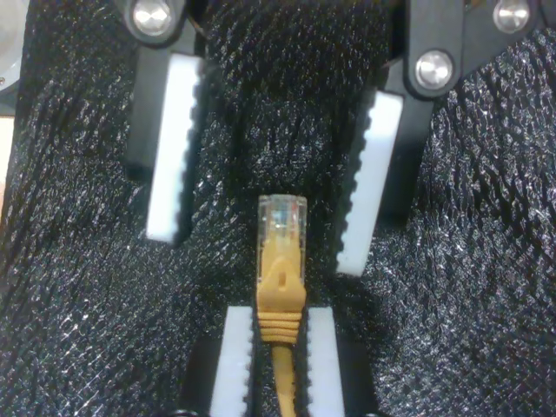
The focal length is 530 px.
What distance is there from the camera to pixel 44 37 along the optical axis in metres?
0.394

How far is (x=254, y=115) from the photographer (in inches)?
14.59

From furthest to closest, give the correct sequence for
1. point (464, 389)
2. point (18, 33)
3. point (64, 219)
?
point (18, 33) > point (64, 219) > point (464, 389)

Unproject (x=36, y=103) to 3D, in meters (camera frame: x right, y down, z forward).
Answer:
(-0.180, -0.075, 0.388)

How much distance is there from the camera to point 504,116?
0.357 m

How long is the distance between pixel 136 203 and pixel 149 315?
7.8 cm

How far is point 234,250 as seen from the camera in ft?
1.184

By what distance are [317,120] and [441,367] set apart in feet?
0.680

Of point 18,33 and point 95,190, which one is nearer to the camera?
point 95,190

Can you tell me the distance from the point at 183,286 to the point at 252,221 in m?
0.064

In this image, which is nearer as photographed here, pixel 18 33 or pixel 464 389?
pixel 464 389

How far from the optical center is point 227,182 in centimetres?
36.7

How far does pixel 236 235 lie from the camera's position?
14.25 inches

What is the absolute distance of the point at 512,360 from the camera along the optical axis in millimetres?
340

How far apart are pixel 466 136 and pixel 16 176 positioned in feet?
1.041

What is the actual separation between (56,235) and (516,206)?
315mm

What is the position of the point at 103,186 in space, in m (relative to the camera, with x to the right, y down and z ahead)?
(-0.128, -0.014, 0.376)

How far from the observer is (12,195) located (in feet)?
1.255

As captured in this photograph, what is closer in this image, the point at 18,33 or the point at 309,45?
the point at 309,45

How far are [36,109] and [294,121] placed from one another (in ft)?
0.618

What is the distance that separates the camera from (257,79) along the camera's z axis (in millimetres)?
373

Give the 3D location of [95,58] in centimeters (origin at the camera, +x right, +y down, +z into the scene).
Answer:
(-13.7, -10.7, 38.6)

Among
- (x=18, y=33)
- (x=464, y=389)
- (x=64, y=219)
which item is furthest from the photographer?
(x=18, y=33)
